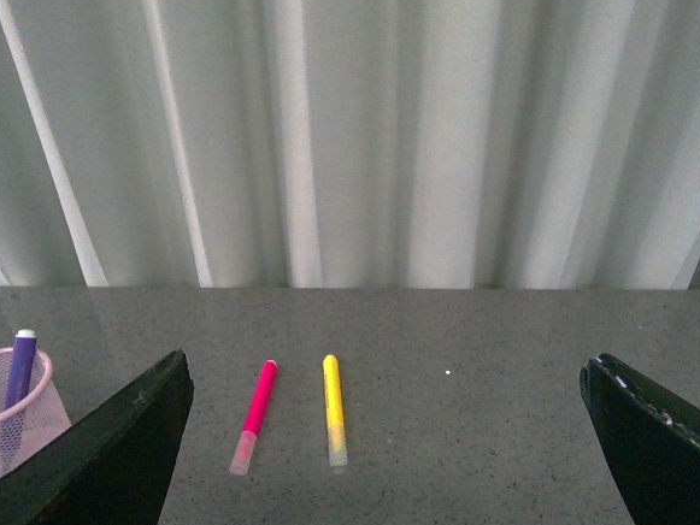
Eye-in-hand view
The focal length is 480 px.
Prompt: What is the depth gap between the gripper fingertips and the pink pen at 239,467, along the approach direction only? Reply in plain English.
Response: Around 18.7 centimetres to go.

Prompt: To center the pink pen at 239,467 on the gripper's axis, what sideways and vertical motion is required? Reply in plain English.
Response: 9.5 centimetres left and 28.7 centimetres down to line up with the pink pen at 239,467.

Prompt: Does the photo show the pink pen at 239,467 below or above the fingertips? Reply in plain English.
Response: In the photo, the pink pen at 239,467 is below the fingertips.

